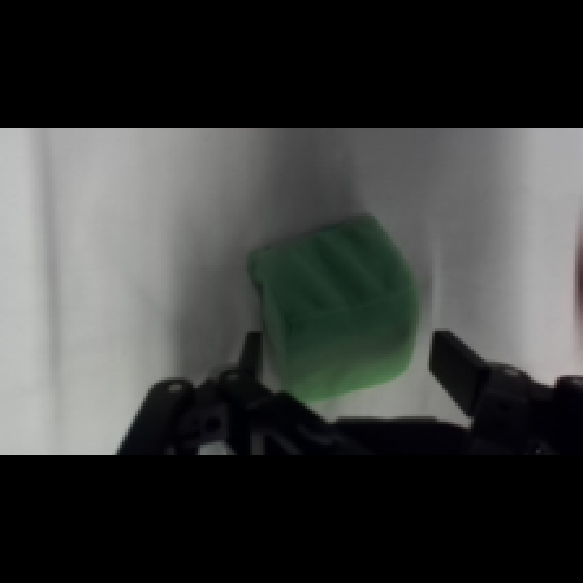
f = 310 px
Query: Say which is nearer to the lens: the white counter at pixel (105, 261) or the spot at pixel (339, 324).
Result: the spot at pixel (339, 324)
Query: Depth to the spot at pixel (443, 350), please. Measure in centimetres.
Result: 13.7 centimetres
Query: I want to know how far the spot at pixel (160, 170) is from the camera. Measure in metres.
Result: 0.179 metres
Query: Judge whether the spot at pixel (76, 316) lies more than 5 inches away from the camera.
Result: yes
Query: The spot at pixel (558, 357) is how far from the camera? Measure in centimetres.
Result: 21.7 centimetres
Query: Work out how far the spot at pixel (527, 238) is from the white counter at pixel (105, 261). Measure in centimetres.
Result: 26.5 centimetres
